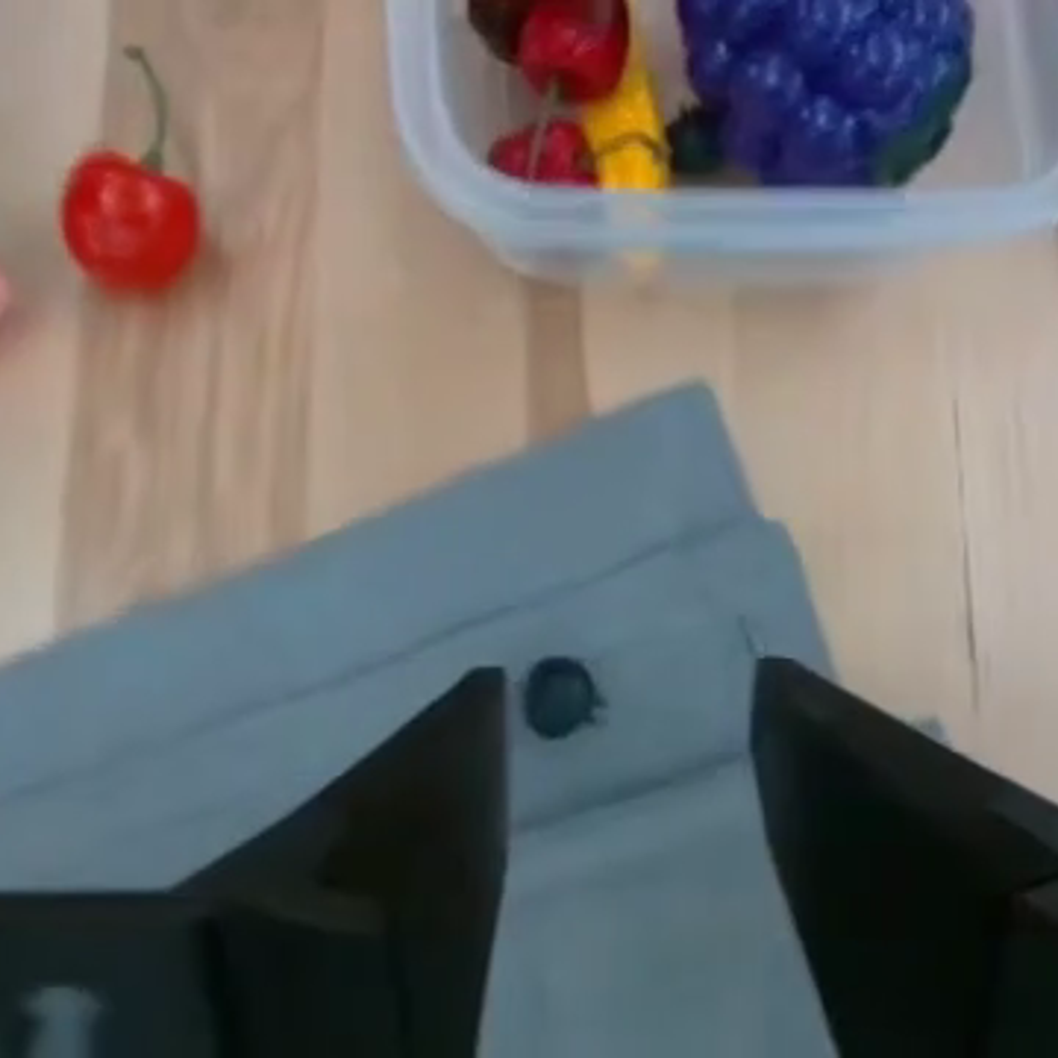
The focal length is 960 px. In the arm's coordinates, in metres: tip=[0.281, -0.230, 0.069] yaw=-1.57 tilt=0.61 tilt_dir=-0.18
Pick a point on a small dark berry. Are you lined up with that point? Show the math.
Small dark berry: at (565, 697)
Where the gripper would land if it went straight down: (549, 734)
Error right in the picture: about 0.003 m
Error up in the picture: about 0.006 m
Picture right, in the arm's axes = (cos(yaw), sin(yaw)) = (cos(-1.57), sin(-1.57)) = (0.001, -1.000)
Picture up, in the arm's axes = (-sin(yaw), cos(yaw)) = (1.000, 0.001)
Move = error right * picture right + error up * picture up = 0.003 * (0.001, -1.000) + 0.006 * (1.000, 0.001) = (0.006, -0.003) m
Goal = tip + move = (0.281, -0.230) + (0.006, -0.003) = (0.287, -0.233) m
Length of the move = sqrt(0.006^2 + (-0.003)^2) = 0.007 m
Lined up (within 0.02 m)? 0.007 < 0.02, so yes
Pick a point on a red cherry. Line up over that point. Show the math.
Red cherry: at (130, 218)
Where the gripper would land if it went straight down: (549, 734)
Error right in the picture: about -0.081 m
Error up in the picture: about 0.094 m
Picture right, in the arm's axes = (cos(yaw), sin(yaw)) = (cos(-1.57), sin(-1.57)) = (0.001, -1.000)
Picture up, in the arm's axes = (-sin(yaw), cos(yaw)) = (1.000, 0.001)
Move = error right * picture right + error up * picture up = -0.081 * (0.001, -1.000) + 0.094 * (1.000, 0.001) = (0.094, 0.081) m
Goal = tip + move = (0.281, -0.230) + (0.094, 0.081) = (0.375, -0.149) m
Length of the move = sqrt(0.094^2 + 0.081^2) = 0.124 m
Lined up before moving (within 0.02 m)? 0.124 >= 0.02, so no
